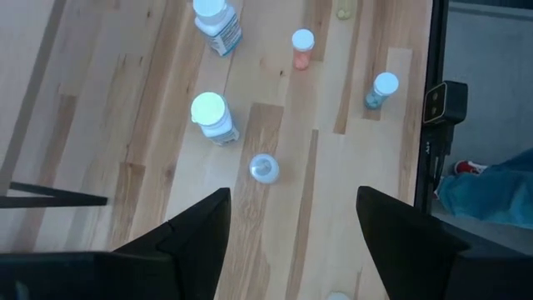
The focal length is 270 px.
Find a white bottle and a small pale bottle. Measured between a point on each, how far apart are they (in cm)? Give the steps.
White bottle: pixel (263, 163), depth ~ 31.0 cm
Small pale bottle: pixel (302, 37), depth ~ 32.9 cm
Offset in the image plane ~ 16.1 cm
Depth offset = 32.9 - 31.0 = 1.9 cm
Distance = sqrt(offset in the image plane**2 + depth offset**2) = sqrt(16.1**2 + 1.9**2) = 16.2 cm
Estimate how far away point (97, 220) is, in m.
0.374
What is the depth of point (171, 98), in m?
0.396
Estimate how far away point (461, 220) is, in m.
1.088
